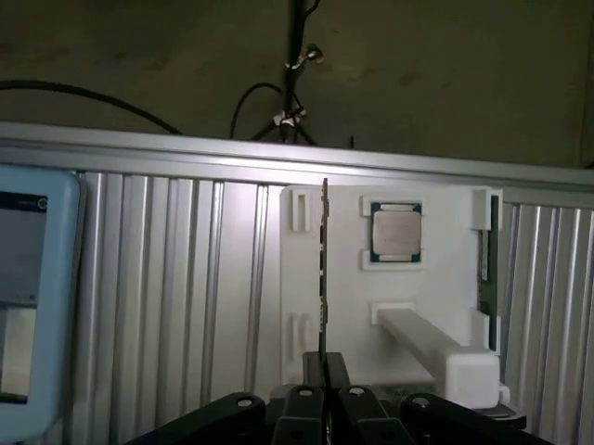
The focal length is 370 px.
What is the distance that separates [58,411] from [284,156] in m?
0.278

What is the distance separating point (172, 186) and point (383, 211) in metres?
0.187

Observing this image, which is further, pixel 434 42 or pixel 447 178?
pixel 434 42

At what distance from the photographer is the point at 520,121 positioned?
1.236m

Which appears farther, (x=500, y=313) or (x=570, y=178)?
(x=570, y=178)

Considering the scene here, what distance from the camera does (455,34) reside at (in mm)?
1230

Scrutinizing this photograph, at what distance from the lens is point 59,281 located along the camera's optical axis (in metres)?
0.280

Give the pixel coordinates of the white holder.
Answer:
[437, 306]

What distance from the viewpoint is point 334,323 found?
326 mm

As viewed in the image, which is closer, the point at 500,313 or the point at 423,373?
the point at 500,313

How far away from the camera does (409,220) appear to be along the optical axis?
1.034ft

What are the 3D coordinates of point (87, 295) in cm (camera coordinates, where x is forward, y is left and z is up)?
(31.8, 18.3, -6.0)

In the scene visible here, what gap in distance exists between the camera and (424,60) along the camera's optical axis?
1.219 meters

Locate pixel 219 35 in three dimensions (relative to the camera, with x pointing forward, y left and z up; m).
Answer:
(1.165, 0.246, 0.615)

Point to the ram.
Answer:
(322, 269)

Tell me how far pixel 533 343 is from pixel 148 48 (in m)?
1.260

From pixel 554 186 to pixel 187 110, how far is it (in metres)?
1.055

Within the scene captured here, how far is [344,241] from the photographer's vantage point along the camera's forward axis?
32.5 centimetres

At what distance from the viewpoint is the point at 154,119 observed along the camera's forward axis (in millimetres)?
477
